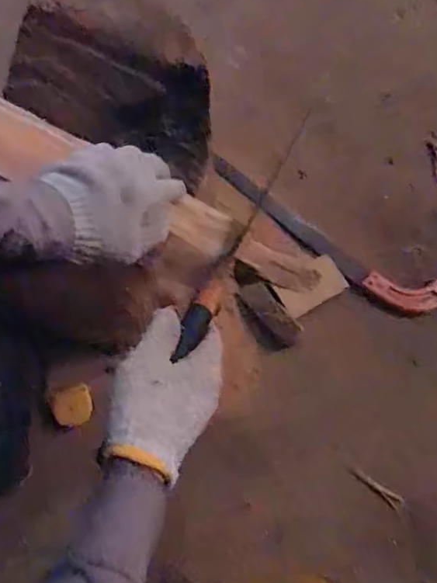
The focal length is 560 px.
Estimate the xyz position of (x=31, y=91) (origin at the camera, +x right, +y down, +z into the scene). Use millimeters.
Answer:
(-227, -243, 670)

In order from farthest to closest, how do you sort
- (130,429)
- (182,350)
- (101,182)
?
(101,182) > (182,350) > (130,429)

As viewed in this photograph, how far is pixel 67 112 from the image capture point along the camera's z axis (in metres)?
0.670

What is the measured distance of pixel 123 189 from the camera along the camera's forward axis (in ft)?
1.694

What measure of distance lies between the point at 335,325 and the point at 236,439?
24.6cm

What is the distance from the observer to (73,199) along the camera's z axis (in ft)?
1.662

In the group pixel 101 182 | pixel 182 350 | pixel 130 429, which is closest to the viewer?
pixel 130 429

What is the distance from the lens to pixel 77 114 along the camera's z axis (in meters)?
0.667

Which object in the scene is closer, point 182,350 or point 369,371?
point 182,350

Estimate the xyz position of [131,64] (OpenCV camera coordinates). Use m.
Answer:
(-0.099, -0.258, 0.626)

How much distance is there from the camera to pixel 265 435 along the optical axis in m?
0.889

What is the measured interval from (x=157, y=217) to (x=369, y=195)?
582 mm

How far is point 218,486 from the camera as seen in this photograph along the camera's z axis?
867 mm

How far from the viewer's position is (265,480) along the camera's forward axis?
2.835 ft

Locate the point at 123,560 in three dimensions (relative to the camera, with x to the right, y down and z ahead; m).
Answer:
(-0.060, 0.170, 0.359)

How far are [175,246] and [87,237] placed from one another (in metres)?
0.090

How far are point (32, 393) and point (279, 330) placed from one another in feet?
1.723

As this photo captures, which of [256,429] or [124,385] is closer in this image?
[124,385]

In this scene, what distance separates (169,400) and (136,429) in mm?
33

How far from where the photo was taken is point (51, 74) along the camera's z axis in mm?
659

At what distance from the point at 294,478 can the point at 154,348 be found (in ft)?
1.636

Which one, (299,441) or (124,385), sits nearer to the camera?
(124,385)

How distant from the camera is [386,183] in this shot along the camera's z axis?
3.321 ft
